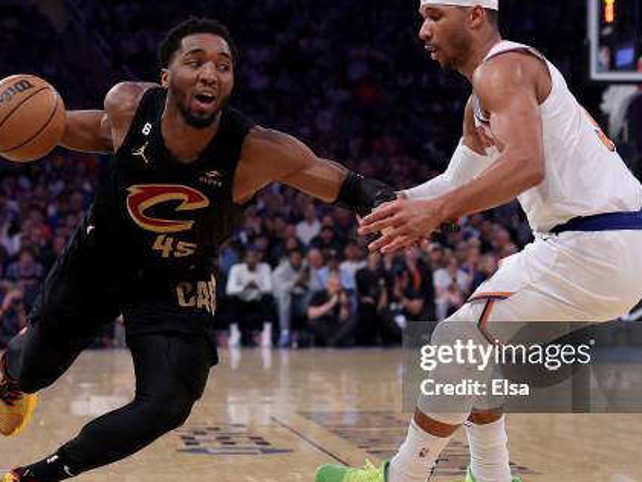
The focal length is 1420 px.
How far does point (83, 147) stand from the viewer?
5596 millimetres

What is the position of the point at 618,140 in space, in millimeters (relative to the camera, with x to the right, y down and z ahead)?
(3436, -1166, 16396)

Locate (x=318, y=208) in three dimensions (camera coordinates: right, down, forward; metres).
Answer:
(-0.03, -0.47, 20.82)

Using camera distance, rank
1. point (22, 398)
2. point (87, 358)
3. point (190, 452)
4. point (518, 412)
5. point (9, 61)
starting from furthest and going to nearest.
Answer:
1. point (9, 61)
2. point (87, 358)
3. point (518, 412)
4. point (190, 452)
5. point (22, 398)

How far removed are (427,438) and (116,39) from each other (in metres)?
22.0

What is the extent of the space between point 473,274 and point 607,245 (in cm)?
1262

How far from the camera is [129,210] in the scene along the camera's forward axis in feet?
17.7

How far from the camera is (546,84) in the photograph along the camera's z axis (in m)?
5.09

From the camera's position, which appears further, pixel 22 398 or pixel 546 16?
pixel 546 16

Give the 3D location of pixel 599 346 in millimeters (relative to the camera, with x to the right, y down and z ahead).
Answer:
(3276, 1239, 16635)

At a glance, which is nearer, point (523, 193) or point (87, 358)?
point (523, 193)

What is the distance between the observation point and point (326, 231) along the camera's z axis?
737 inches

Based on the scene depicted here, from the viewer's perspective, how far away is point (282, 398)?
10.8 metres

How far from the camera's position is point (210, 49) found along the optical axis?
527 cm

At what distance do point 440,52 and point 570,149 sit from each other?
0.65 m

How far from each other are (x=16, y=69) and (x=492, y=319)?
20.8 meters

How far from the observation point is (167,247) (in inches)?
213

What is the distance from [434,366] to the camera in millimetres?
5219

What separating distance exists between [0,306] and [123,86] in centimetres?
1162

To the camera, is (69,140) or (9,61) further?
(9,61)

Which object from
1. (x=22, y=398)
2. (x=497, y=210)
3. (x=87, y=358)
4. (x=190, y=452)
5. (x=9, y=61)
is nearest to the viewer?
(x=22, y=398)

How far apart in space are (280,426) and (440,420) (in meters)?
3.82

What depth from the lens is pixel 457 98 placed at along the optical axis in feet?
86.9
